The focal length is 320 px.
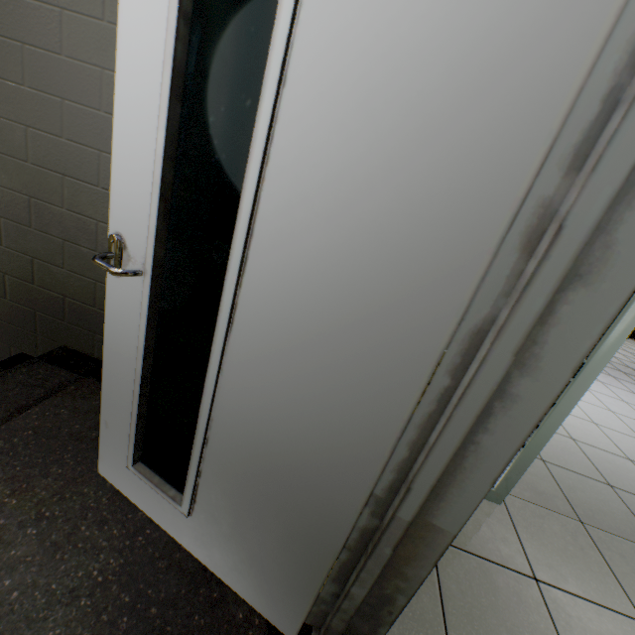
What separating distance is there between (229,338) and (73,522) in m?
0.99

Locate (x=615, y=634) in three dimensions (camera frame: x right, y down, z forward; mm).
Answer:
(1280, 1361, 1363)

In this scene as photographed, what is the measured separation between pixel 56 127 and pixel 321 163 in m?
1.65

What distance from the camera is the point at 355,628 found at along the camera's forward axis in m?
1.04

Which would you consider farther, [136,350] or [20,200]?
[20,200]

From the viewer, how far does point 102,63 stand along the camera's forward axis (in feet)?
4.52

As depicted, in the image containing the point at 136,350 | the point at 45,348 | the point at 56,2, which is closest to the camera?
the point at 136,350

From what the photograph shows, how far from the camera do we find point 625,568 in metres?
1.70

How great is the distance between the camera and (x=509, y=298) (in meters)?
0.61

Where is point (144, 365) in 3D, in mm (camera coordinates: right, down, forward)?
(-553, 154, 1014)

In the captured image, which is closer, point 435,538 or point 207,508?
point 435,538

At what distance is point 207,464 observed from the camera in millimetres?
1001

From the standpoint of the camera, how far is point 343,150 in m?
0.60

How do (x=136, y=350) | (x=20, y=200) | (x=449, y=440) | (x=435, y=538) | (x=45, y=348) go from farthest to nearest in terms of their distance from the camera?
(x=45, y=348), (x=20, y=200), (x=136, y=350), (x=435, y=538), (x=449, y=440)

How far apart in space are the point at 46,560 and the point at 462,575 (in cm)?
160

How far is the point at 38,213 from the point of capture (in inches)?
66.4

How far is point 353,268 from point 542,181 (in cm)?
35

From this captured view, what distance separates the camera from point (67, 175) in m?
1.58

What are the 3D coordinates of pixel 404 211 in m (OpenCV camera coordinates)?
(0.16, -0.19, 0.58)

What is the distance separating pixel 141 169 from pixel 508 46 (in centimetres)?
83

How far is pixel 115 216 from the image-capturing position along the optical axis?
917 mm

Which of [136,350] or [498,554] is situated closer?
[136,350]

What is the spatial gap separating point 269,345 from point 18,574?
1105 mm
